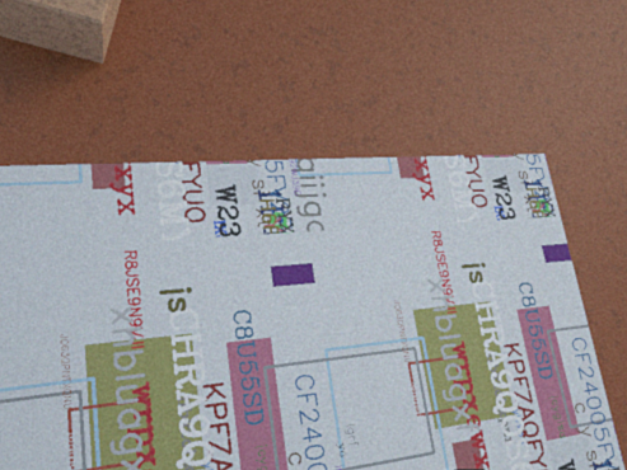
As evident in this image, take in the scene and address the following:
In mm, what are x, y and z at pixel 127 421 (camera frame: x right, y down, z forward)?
(-57, 57, 208)

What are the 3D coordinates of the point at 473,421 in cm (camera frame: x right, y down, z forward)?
(5.7, 6.7, 23.9)

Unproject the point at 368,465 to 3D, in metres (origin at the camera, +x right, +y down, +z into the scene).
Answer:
(0.018, 0.077, 0.224)

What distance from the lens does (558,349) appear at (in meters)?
0.26

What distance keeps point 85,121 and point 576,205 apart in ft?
0.65

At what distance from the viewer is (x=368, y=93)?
26.9cm

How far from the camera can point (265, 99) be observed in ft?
0.84

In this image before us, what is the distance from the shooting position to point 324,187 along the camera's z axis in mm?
251

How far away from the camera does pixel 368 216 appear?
25.2 centimetres

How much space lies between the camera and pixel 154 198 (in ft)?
0.76

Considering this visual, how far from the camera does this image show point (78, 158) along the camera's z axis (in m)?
0.23

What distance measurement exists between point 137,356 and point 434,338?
0.341ft

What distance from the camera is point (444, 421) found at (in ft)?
0.78

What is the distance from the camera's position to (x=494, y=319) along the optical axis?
0.833 feet
